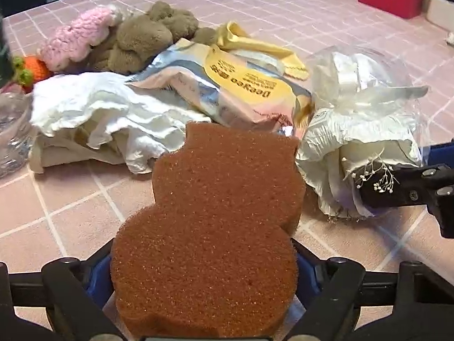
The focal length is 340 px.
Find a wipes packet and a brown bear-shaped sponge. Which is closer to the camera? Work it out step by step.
Wipes packet: pixel (241, 85), depth ≈ 23.1 cm
Brown bear-shaped sponge: pixel (210, 225), depth ≈ 13.2 cm
Compare the depths: 13.2 < 23.1
Closer: brown bear-shaped sponge
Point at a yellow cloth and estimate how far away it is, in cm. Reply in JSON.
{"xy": [259, 49], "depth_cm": 32.2}
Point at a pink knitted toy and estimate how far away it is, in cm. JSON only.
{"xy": [79, 40], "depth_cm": 24.6}
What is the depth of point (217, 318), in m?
0.105
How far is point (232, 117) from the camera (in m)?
0.208
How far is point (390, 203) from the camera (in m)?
0.147
